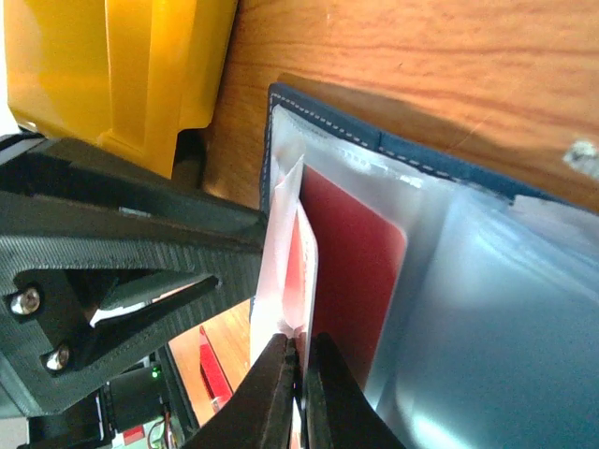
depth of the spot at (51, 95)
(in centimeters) Seen from the camera, the spot at (51, 95) lies at a depth of 15.2 centimetres.
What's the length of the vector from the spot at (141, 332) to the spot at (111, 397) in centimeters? A straight line from the spot at (141, 332) to the spot at (111, 397) would be 37.6 centimetres long.
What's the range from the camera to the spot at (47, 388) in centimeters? In camera coordinates, the spot at (47, 388) has a depth of 10.1 centimetres.
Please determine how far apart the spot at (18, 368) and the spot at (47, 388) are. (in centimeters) The distance from the spot at (18, 368) to the spot at (47, 388) is 1.0 centimetres.
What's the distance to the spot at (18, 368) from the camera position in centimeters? The spot at (18, 368) appears at a camera distance of 9.6 centimetres.
